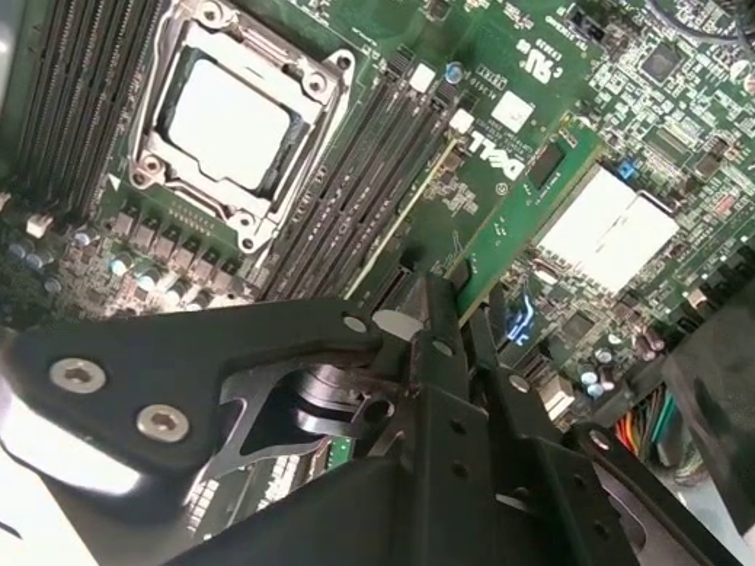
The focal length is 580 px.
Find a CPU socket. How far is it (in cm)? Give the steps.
Position in the image: (240, 114)
Opposite edges: (199, 205), (269, 29)
Span in pixels = √((269 - 199)² + (205 - 29)²) = 189 px
True span ≈ 8.1 cm
Distance from the camera = focal length · true span / span in pixels = 580 · 8.1 / 189 = 24.9 cm
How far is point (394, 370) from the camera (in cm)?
12.5
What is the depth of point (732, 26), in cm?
21.0
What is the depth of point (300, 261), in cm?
27.4
